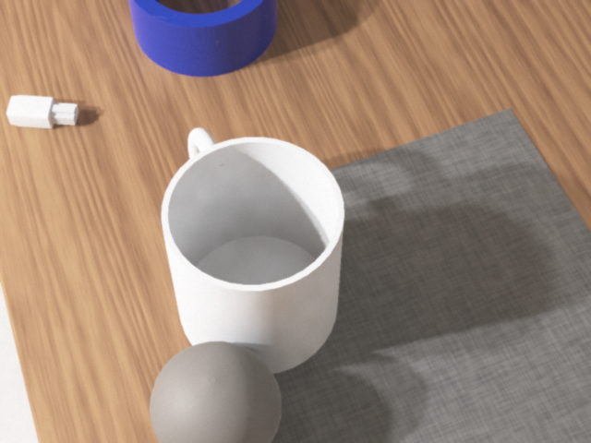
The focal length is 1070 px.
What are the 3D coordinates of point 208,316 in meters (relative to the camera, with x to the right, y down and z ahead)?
(-0.044, 0.048, 0.544)

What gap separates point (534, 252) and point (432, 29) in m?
0.183

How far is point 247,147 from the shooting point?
55.8 cm

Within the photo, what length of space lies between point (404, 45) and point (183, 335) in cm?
25.5

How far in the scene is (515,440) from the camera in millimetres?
570

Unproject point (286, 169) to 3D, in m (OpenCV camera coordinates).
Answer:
(-0.005, -0.028, 0.569)

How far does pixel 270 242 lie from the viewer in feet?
2.070

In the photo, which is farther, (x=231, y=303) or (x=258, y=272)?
(x=258, y=272)

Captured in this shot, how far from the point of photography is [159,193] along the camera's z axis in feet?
2.150

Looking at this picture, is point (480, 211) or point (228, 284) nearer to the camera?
point (228, 284)

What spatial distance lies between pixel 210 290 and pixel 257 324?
3.5 centimetres

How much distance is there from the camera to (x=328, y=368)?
59.2cm

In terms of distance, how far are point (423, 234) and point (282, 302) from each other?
0.146m

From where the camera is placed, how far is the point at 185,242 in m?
0.587

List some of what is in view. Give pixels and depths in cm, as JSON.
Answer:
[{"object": "plug", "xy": [40, 112], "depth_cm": 67.1}, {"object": "ball", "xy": [215, 397], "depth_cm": 51.3}]

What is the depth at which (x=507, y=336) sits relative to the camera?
0.603m

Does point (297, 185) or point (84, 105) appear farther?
point (84, 105)

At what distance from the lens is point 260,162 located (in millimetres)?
570
